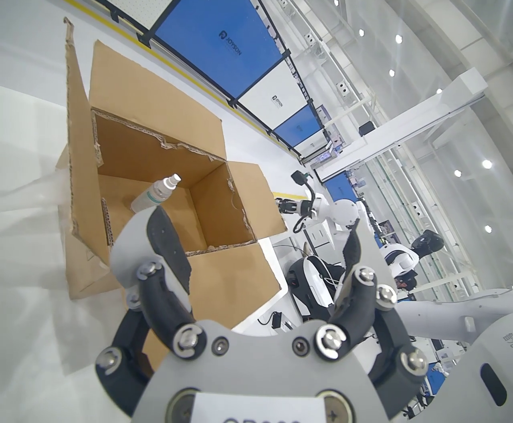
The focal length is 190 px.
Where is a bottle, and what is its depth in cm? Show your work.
Position in the image: (158, 195)
Edges: (150, 185), (161, 202)
Size in the image = √((161 − 150)² + (202 − 185)²) = 20 px
Actual size ≈ 3.9 cm
Distance = focal length × actual size ÷ size in the image = 190 × 3.9 ÷ 20 = 37.0 cm
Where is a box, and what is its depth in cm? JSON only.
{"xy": [132, 136], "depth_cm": 31.9}
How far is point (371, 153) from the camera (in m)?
4.934
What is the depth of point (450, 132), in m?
4.648
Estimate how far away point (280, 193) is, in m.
3.099
